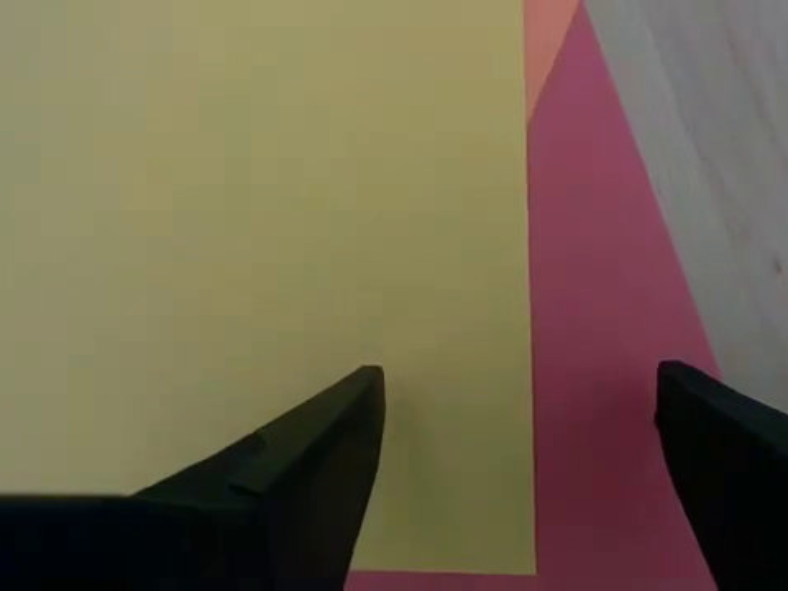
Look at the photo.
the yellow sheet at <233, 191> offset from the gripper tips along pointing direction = 4 centimetres
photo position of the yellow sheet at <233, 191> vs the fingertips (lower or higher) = higher
